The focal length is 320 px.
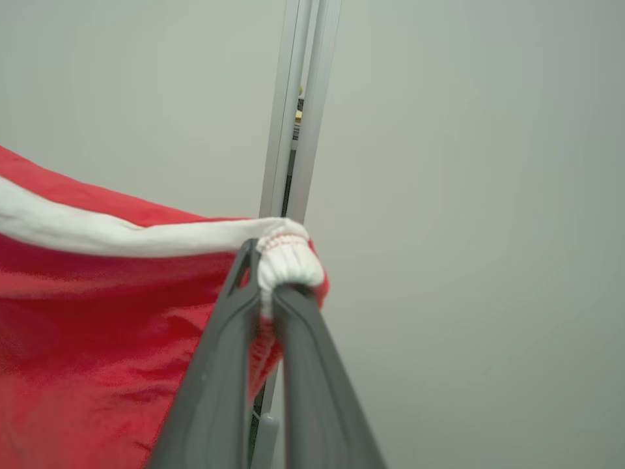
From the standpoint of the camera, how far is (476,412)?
0.558m

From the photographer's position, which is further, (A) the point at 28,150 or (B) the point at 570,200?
(A) the point at 28,150

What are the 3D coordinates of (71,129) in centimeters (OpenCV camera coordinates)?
(-44.4, -19.6, 53.1)

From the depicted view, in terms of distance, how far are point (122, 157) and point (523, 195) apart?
25.17 inches

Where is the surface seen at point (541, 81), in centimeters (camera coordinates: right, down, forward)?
(28.9, -19.4, 42.8)

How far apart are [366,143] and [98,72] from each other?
1.560 feet

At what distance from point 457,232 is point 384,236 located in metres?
0.103

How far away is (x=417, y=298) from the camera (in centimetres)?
52.9

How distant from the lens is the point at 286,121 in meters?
0.494

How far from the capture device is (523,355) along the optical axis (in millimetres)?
527

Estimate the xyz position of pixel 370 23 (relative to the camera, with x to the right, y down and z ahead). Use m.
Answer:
(0.079, -0.291, 0.445)

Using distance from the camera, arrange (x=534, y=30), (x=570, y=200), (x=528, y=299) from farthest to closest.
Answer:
(x=528, y=299), (x=570, y=200), (x=534, y=30)

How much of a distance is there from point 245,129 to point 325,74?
147mm

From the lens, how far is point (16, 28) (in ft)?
1.636

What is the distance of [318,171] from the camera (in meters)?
0.504

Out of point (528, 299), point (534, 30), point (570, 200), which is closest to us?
point (534, 30)

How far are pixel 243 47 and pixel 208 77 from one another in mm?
71

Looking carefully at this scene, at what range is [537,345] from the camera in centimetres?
52.1

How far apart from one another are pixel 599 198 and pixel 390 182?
0.868 feet

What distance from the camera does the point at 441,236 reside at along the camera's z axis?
502 mm

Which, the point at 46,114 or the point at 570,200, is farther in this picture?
the point at 46,114

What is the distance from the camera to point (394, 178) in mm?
491

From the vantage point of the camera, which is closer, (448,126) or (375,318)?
(448,126)
